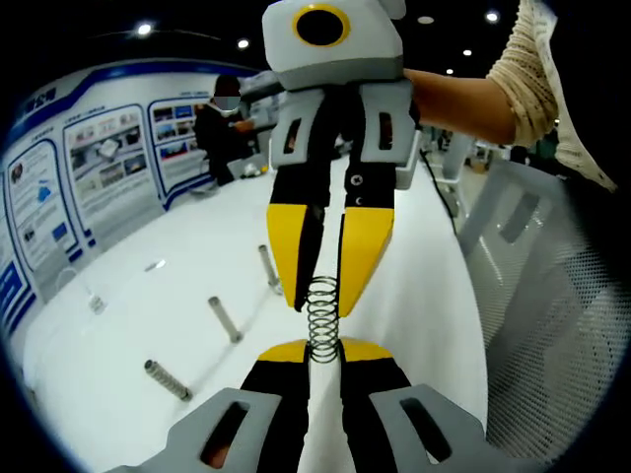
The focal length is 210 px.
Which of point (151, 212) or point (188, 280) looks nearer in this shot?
point (188, 280)

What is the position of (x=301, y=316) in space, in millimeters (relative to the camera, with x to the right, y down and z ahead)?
(-18, 82, 216)

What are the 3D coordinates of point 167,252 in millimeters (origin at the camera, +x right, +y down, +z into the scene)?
(-375, 29, 422)

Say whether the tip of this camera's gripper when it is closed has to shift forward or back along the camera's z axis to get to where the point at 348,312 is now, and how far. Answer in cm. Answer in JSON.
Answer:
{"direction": "back", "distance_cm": 3.3}

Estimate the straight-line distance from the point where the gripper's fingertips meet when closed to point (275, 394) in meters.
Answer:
0.063

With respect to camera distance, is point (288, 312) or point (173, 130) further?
point (173, 130)

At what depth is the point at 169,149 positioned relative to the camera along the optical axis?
1676 millimetres

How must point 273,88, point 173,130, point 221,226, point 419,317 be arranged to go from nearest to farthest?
point 419,317 → point 221,226 → point 173,130 → point 273,88

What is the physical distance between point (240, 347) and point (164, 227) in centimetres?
70.4

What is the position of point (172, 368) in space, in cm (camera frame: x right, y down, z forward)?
(-15.9, 13.8, 15.5)

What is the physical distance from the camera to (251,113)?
94.22 inches

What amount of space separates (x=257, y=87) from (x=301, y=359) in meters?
3.093

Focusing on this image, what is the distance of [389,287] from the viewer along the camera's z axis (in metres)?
0.237

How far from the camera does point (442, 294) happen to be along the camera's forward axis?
8.15 inches

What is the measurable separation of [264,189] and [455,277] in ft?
2.550

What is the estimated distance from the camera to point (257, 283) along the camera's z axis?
0.280 m

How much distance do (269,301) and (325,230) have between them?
19.6 cm

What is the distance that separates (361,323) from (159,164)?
7.811 ft

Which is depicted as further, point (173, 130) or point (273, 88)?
point (273, 88)

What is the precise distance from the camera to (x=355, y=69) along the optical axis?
85mm

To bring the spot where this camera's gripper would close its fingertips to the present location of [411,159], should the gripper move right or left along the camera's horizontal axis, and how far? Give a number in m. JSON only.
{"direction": "right", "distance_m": 0.038}

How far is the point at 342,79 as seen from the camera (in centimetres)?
9.4

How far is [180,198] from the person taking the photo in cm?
193.9

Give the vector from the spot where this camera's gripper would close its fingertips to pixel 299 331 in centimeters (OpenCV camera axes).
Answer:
(-2.3, 3.4, 8.4)

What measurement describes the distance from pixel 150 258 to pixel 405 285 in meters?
0.567

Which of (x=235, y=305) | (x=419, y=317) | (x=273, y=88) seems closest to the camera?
(x=419, y=317)

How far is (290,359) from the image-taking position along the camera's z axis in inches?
3.20
